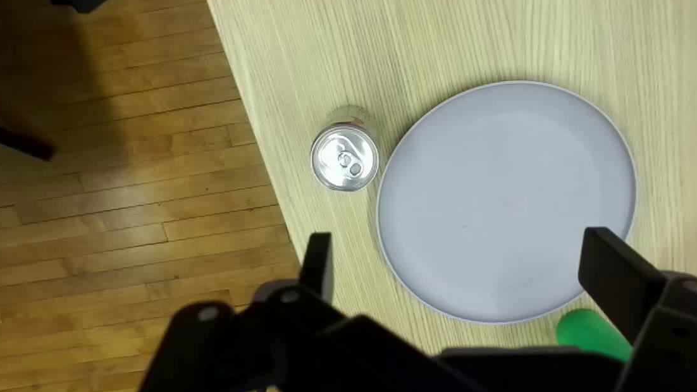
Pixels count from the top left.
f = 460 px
Farther one, the spot at pixel x=495, y=39 or the spot at pixel x=117, y=274?
the spot at pixel x=117, y=274
distance camera the spot at pixel x=124, y=329
4.8 feet
please estimate depth for the spot at pixel x=150, y=224
4.5 feet
Guess how far the spot at pixel x=92, y=79 is from the lens.
4.1 feet
